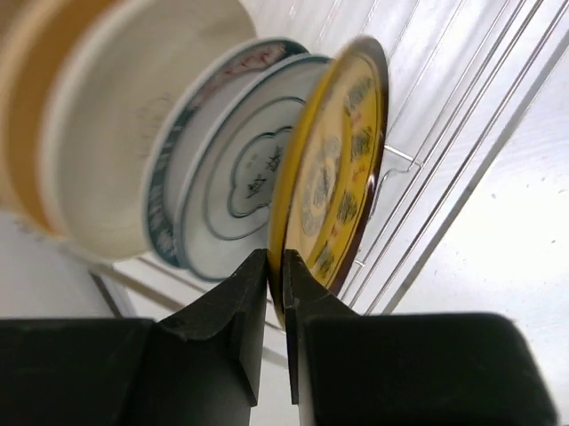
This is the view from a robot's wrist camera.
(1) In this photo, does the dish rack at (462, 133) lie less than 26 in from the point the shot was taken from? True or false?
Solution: True.
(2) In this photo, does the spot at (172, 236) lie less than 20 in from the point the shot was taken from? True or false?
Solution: True.
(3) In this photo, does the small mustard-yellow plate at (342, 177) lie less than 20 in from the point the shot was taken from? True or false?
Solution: True.
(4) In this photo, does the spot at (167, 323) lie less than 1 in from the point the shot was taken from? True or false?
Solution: False.
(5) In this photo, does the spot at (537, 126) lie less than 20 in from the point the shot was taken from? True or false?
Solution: True.
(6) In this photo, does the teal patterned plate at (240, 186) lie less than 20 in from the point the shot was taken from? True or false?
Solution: True.
